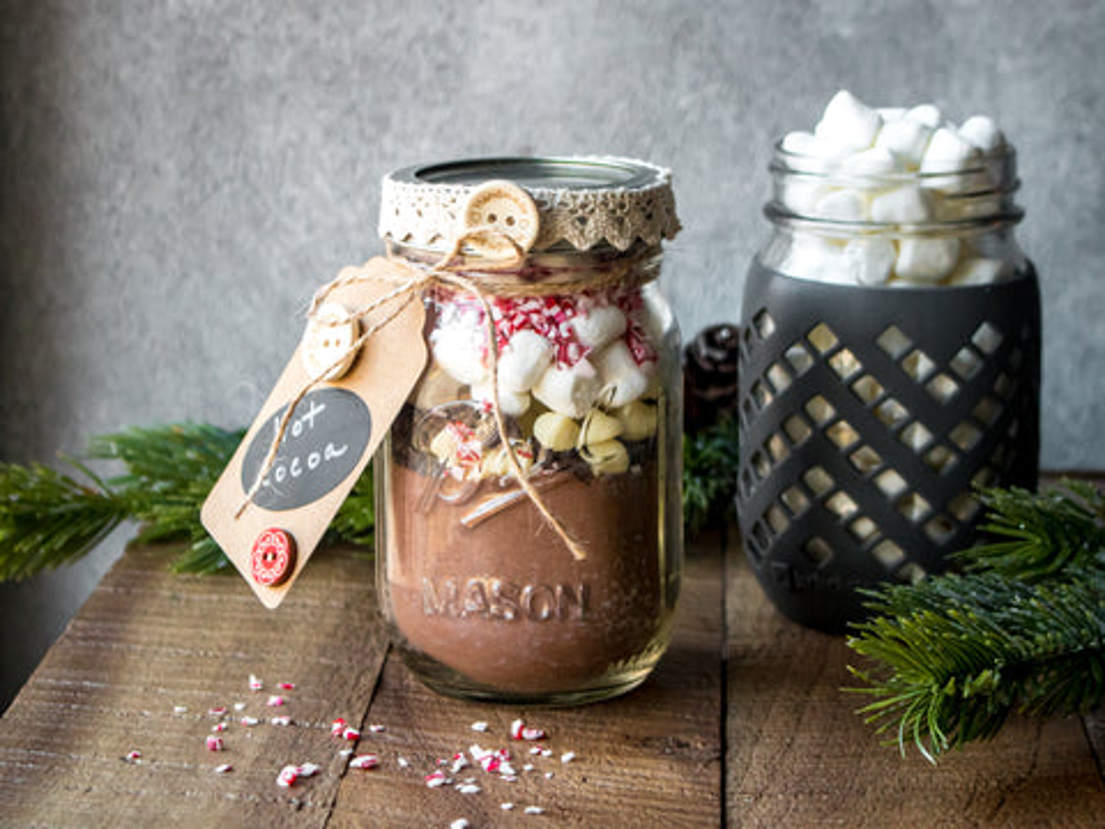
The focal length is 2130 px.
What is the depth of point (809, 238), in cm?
57.7
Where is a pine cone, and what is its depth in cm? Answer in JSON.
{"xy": [710, 376], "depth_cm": 68.8}
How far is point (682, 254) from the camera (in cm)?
72.4
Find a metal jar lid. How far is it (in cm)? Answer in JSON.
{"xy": [551, 192], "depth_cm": 50.5}
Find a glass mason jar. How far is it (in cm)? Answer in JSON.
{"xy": [560, 440], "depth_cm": 51.7}
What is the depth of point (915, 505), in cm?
57.5
